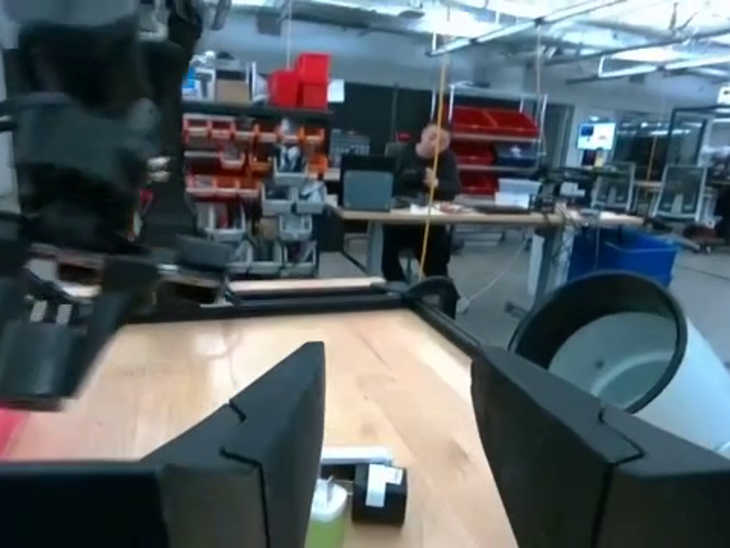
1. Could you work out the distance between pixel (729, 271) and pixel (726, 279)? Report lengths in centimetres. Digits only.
41
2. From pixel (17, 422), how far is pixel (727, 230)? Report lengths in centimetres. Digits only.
635
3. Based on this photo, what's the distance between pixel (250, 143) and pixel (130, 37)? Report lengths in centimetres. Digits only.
203
